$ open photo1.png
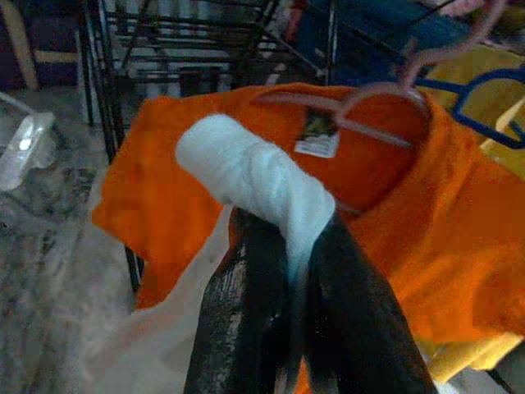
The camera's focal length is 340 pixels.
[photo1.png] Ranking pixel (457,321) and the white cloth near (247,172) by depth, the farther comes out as pixel (457,321).
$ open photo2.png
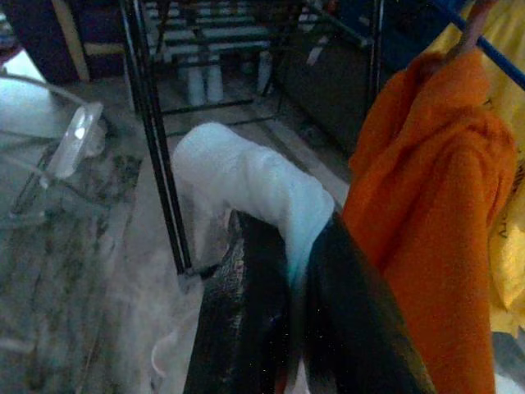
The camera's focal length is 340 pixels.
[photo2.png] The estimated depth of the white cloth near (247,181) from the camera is 74mm.
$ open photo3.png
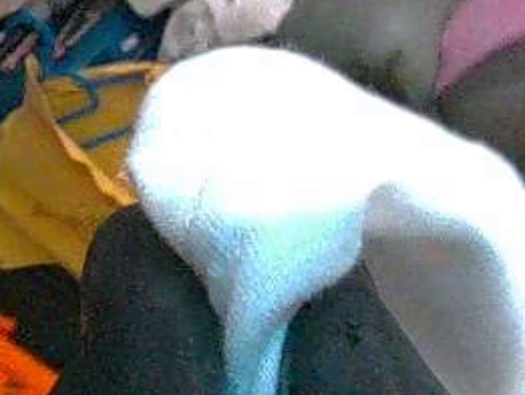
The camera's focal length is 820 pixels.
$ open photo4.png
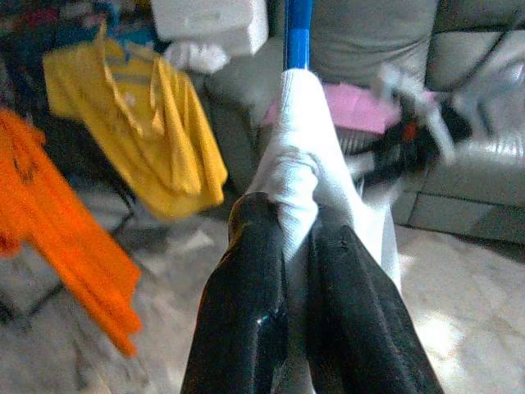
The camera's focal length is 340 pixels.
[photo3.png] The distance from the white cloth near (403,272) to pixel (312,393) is 30mm.
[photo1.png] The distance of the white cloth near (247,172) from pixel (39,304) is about 934mm.
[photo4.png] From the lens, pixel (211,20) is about 1107mm away.
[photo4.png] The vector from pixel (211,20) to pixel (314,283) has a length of 1218mm.
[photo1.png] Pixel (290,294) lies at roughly 66mm from the camera.
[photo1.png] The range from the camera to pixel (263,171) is 73mm.
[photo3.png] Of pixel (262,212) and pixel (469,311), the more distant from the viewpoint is pixel (469,311).
